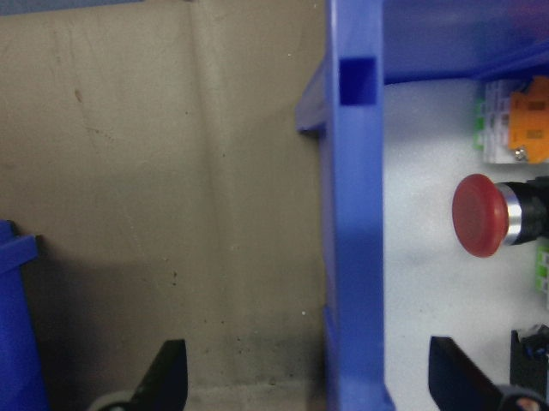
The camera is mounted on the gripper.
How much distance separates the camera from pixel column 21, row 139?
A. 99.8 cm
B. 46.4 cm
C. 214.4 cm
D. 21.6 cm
D
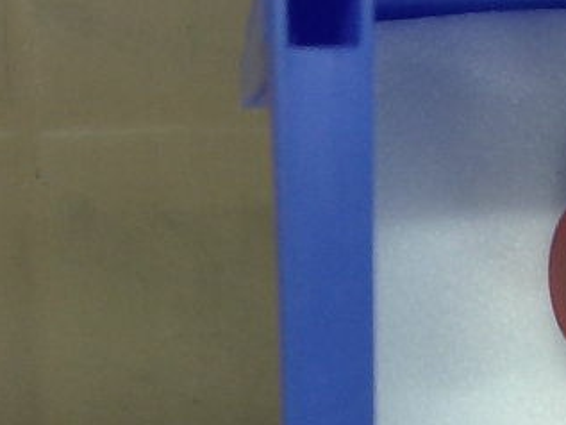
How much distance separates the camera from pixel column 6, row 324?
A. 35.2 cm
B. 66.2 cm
A
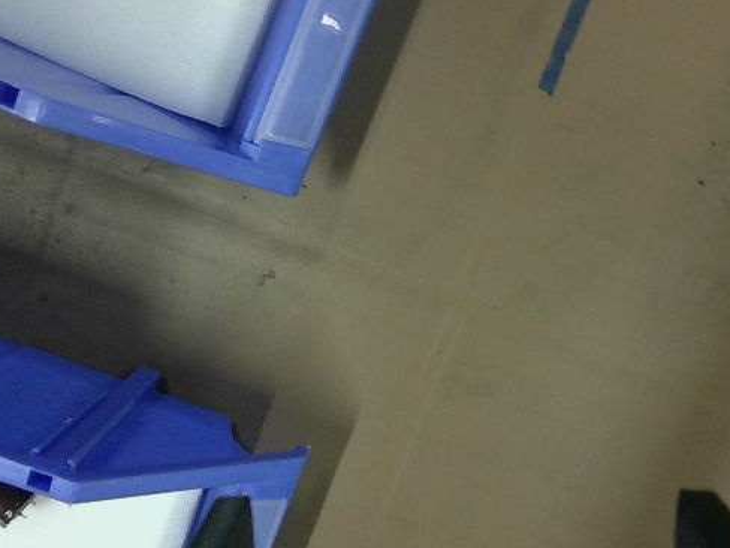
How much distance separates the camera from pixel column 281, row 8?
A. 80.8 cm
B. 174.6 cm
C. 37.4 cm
C
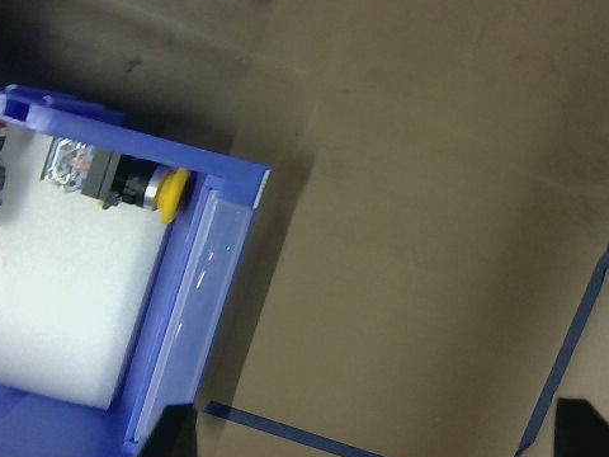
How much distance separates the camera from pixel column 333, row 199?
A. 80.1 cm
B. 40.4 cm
B
